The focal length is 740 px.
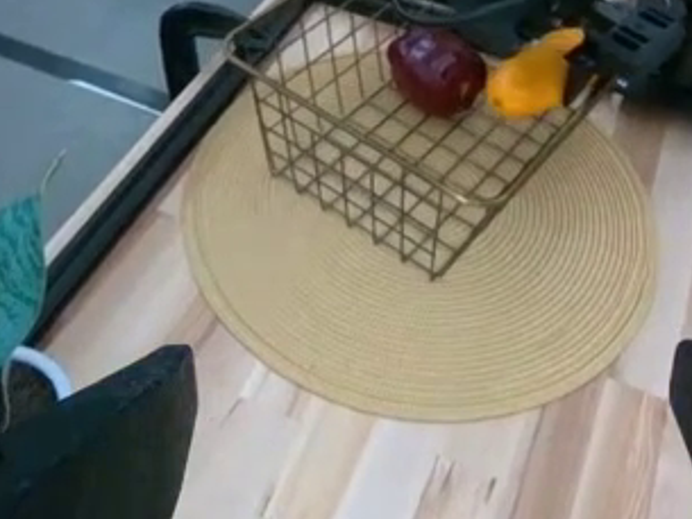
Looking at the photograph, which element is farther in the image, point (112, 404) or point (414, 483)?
point (414, 483)

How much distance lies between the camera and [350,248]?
0.554 m

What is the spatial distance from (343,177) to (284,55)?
167 millimetres

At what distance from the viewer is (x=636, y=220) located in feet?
1.909

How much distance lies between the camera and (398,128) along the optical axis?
63.3cm

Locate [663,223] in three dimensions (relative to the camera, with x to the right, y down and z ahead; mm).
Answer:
(256, -29, 583)

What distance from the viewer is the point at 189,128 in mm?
614

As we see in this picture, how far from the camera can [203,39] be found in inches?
26.88

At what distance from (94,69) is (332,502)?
6.065 ft

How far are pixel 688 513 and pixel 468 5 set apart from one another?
1.143ft

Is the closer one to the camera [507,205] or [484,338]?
[484,338]

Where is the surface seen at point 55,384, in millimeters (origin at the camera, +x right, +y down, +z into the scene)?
(-156, 67, 400)

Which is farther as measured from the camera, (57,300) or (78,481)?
(57,300)

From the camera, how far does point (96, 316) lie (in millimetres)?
511

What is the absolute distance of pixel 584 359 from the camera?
50.5cm

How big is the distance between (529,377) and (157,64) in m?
1.791

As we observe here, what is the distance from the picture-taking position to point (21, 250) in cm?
29.3
